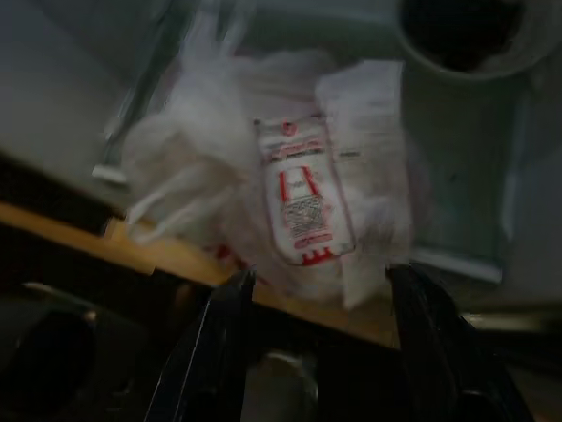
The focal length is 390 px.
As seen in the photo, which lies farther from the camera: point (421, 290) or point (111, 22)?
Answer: point (111, 22)
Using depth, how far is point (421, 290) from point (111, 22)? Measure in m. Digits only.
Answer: 0.452
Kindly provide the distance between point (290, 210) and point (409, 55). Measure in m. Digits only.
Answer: 0.285
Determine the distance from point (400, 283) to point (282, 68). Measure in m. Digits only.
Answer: 0.230
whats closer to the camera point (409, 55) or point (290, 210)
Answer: point (290, 210)
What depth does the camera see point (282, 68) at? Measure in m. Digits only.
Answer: 0.290
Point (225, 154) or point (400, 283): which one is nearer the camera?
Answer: point (400, 283)
